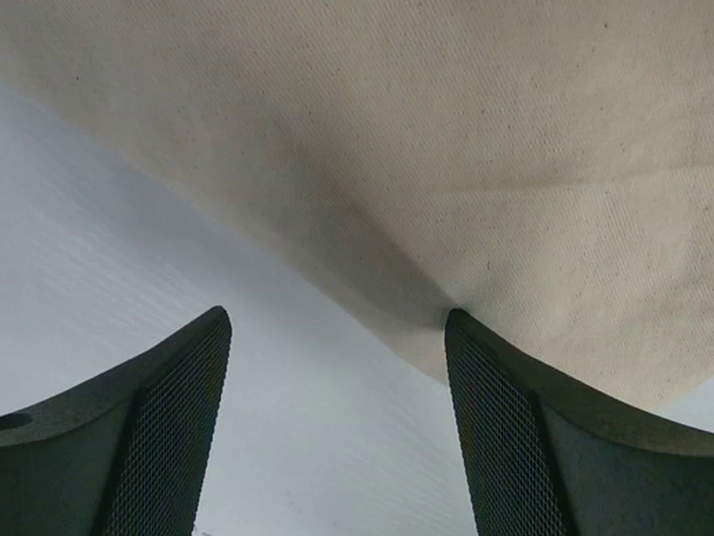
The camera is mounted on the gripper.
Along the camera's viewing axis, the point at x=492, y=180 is 13.2 cm out.
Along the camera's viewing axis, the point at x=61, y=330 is 17.6 cm out.
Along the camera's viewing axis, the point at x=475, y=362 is 12.3 cm out.
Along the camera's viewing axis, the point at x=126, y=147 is 13.8 cm out.
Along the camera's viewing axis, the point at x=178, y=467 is 10.6 cm out.
